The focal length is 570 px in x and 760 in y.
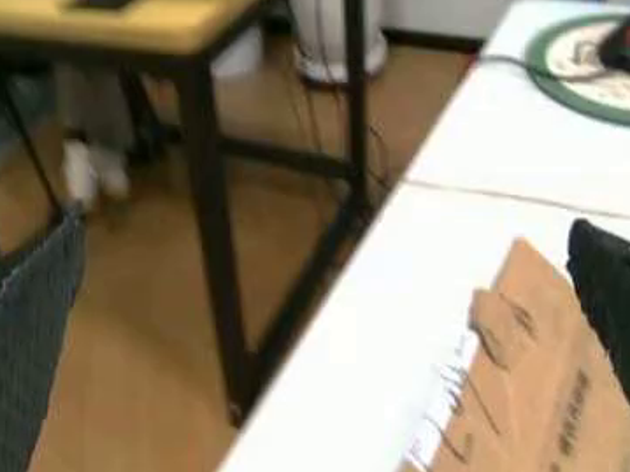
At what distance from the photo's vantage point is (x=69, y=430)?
1.37m

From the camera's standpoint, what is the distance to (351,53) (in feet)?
5.31

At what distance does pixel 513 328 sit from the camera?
297mm

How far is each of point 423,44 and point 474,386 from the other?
245.0cm

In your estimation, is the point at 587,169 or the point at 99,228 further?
the point at 99,228

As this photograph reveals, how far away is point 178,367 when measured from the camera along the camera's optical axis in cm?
148.0

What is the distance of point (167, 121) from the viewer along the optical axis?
89.47 inches

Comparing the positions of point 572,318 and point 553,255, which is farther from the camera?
point 553,255

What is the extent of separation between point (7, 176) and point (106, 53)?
57.29 inches

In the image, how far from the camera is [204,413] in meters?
1.38

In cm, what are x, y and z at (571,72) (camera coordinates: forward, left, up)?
(60.6, -26.4, 12.7)

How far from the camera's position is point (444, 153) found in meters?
0.54

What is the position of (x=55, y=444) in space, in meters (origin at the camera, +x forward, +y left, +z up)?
(1.340, 0.635, -0.384)

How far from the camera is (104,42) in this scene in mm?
989

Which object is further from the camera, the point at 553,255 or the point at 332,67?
the point at 332,67

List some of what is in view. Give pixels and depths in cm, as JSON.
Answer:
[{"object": "flattened brown carton", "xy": [529, 462], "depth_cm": 26.6}]

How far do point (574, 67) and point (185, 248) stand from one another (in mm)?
1391

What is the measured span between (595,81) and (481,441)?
43.3 centimetres
